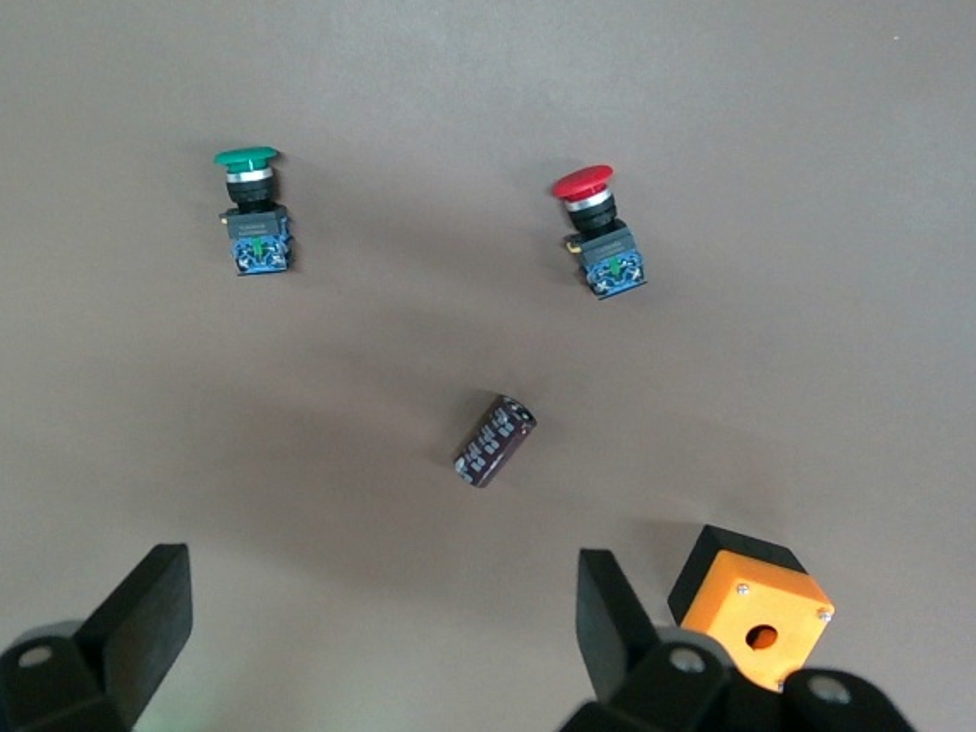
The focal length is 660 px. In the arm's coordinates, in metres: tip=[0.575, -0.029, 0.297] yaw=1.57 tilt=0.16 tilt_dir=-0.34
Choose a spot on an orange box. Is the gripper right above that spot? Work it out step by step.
Orange box: at (755, 613)
Going straight down, the gripper lands at: (437, 294)
Error right in the image ≈ 0.214 m
Error up in the image ≈ -0.207 m
Image right, in the arm's axes = (cos(yaw), sin(yaw)) = (cos(1.57), sin(1.57)) = (0.001, 1.000)
Image up, in the arm's axes = (-sin(yaw), cos(yaw)) = (-1.000, 0.001)
Move = error right · image right + error up · image up = 0.214 · (0.001, 1.000) + (-0.207) · (-1.000, 0.001) = (0.207, 0.214) m
Target = tip + move = (0.575, -0.029) + (0.207, 0.214) = (0.782, 0.185) m
Distance to move = √(0.207² + 0.214²) = 0.298 m
Lined up (within 0.02 m)? 0.298 ≥ 0.02, so no
